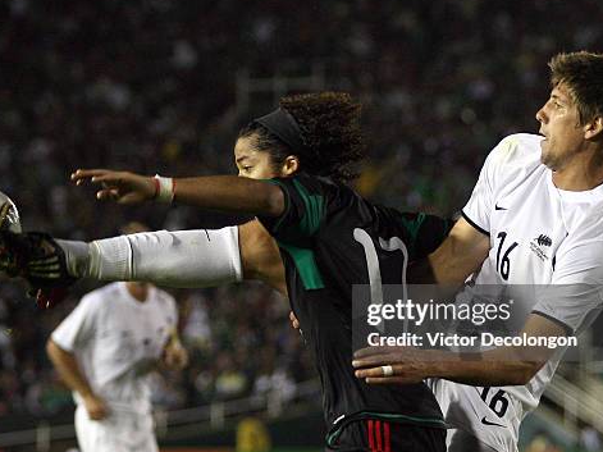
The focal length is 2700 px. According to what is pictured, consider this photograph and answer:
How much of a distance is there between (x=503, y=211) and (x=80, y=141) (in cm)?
4242

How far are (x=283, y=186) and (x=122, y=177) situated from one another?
772 mm

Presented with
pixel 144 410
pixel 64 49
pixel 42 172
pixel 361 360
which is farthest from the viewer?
pixel 64 49

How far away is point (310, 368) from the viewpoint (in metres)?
37.4

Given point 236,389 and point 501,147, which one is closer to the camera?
point 501,147

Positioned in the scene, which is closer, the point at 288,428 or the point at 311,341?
the point at 311,341

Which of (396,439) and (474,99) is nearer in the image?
(396,439)

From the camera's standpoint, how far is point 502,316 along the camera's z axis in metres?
11.3

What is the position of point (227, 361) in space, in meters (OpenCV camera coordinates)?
(-1.05, 1.91, 37.99)

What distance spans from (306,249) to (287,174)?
0.87m

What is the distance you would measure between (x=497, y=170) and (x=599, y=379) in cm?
2497

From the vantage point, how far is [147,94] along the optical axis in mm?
57828

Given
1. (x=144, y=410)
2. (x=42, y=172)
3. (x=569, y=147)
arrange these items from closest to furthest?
(x=569, y=147)
(x=144, y=410)
(x=42, y=172)

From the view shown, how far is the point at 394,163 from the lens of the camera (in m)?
49.2

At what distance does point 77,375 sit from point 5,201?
10.2 metres

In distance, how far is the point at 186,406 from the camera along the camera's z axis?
118 ft

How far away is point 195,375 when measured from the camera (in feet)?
123

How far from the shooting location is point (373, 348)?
917cm

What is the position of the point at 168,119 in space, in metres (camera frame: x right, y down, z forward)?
(-2.77, -2.21, 56.08)

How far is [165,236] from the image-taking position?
10.4 metres

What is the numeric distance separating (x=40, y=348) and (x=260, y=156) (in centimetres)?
3005

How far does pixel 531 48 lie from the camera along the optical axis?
55889mm

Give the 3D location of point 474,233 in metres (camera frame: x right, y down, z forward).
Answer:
(0.72, 0.03, 11.29)
